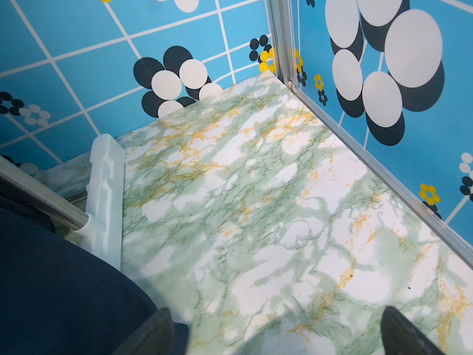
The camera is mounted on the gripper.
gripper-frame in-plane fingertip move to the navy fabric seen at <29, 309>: 18.4 cm to the left; 6.9 cm down
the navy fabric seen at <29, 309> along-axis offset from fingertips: 5.6 cm
